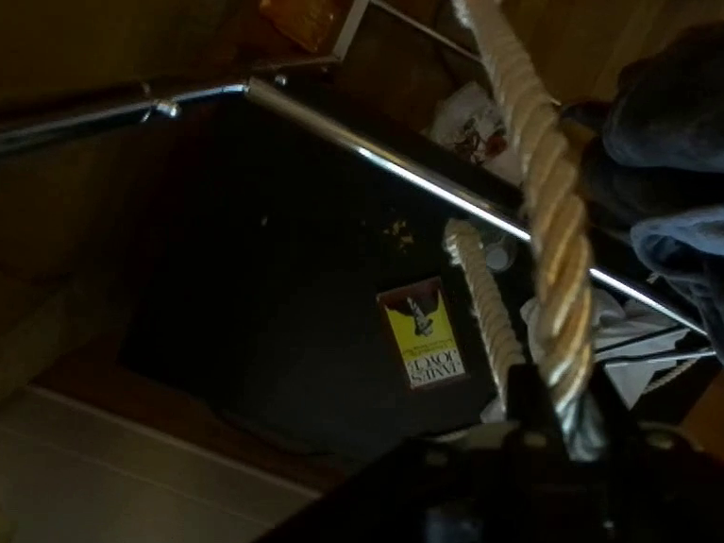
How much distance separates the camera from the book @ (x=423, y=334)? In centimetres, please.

116

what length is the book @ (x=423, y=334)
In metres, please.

0.18

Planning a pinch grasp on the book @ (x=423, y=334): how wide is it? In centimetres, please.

10

